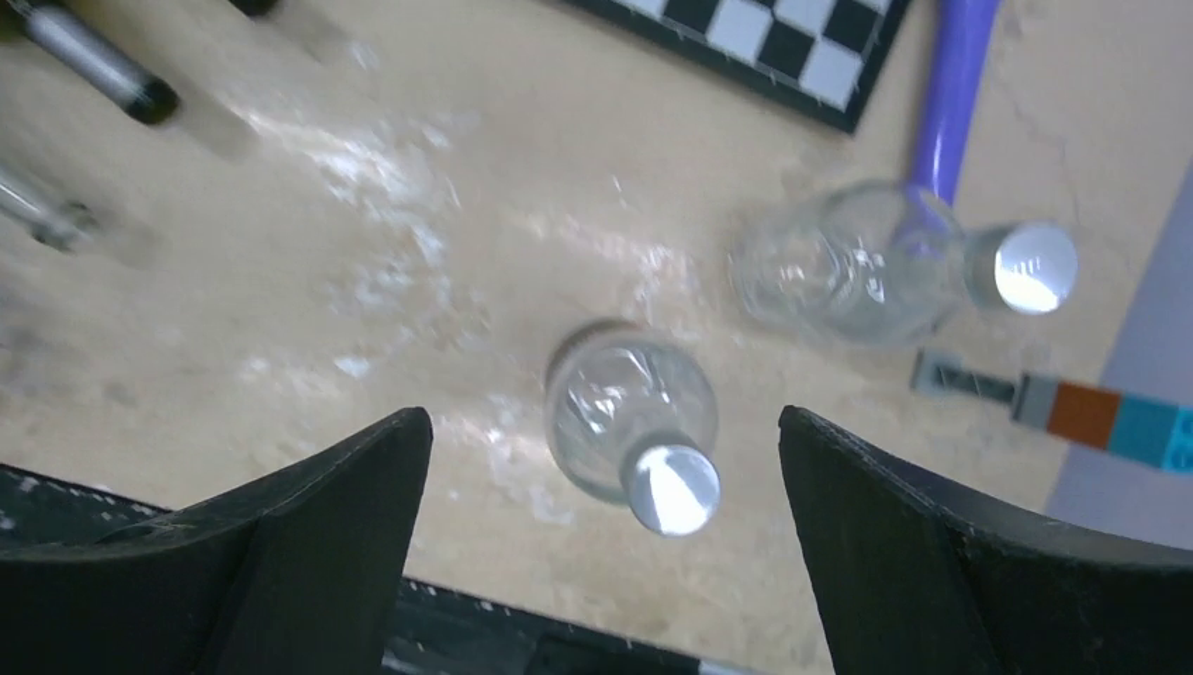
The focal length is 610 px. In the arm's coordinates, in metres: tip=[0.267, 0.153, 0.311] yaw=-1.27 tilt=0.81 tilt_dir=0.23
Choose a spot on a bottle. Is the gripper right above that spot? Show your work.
Bottle: pixel (632, 401)
Spot straight below the gripper: (576, 395)
Error right in the image ~ 0.026 m
Error up in the image ~ -0.001 m
Image right, in the arm's axes = (cos(yaw), sin(yaw)) = (cos(-1.27), sin(-1.27)) = (0.296, -0.955)
Image up, in the arm's axes = (-sin(yaw), cos(yaw)) = (0.955, 0.296)
Move = error right * image right + error up * image up = 0.026 * (0.296, -0.955) + (-0.001) * (0.955, 0.296) = (0.007, -0.025) m
Goal = tip + move = (0.267, 0.153) + (0.007, -0.025) = (0.274, 0.128) m
Distance to move = sqrt(0.007**2 + (-0.025)**2) = 0.026 m
Lined up (within 0.02 m)? 0.026 >= 0.02, so no
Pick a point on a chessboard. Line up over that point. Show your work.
Chessboard: pixel (801, 49)
Spot straight below the gripper: (576, 395)
Error right in the image ~ 0.158 m
Error up in the image ~ 0.229 m
Image right, in the arm's axes = (cos(yaw), sin(yaw)) = (cos(-1.27), sin(-1.27)) = (0.296, -0.955)
Image up, in the arm's axes = (-sin(yaw), cos(yaw)) = (0.955, 0.296)
Move = error right * image right + error up * image up = 0.158 * (0.296, -0.955) + 0.229 * (0.955, 0.296) = (0.265, -0.083) m
Goal = tip + move = (0.267, 0.153) + (0.265, -0.083) = (0.532, 0.070) m
Distance to move = sqrt(0.265**2 + (-0.083)**2) = 0.278 m
Already lined up (within 0.02 m)? 0.278 >= 0.02, so no
